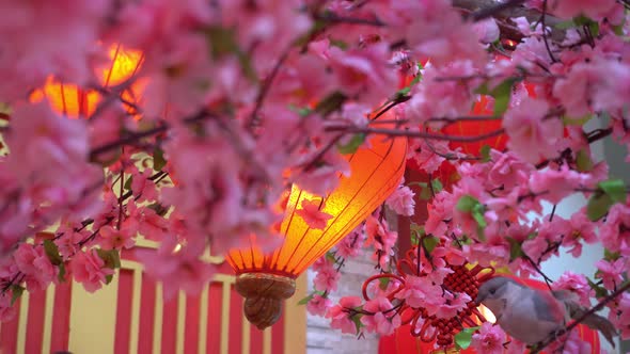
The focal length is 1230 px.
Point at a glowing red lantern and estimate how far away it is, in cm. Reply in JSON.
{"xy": [313, 241], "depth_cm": 159.8}
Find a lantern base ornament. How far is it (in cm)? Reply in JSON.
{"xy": [264, 296], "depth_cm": 164.1}
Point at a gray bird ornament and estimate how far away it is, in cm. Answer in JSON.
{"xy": [535, 310], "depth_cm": 140.3}
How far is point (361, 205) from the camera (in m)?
1.584
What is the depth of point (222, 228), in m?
0.987
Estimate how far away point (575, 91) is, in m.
1.165
